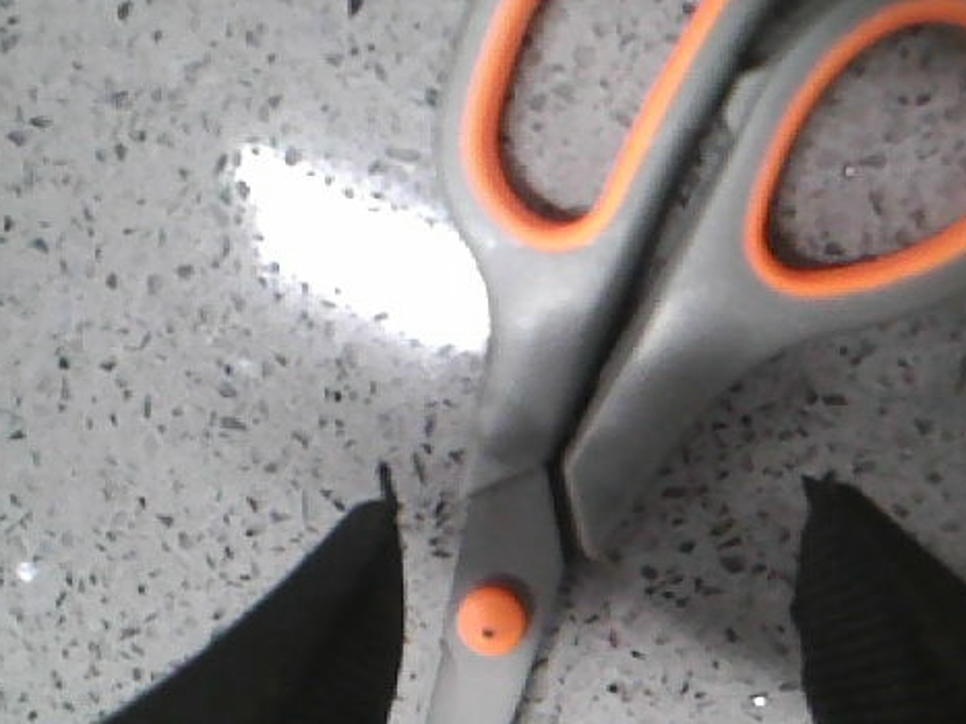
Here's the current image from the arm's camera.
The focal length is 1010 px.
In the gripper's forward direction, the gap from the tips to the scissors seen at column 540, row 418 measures 2 cm.
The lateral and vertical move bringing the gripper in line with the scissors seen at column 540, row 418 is 1 cm left and 1 cm up.
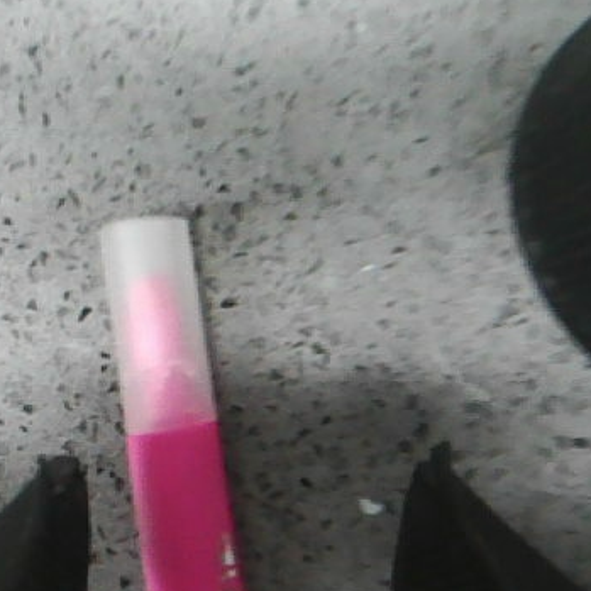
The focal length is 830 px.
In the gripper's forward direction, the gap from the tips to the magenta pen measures 1 cm.
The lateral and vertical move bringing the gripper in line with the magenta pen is 1 cm left and 1 cm down.
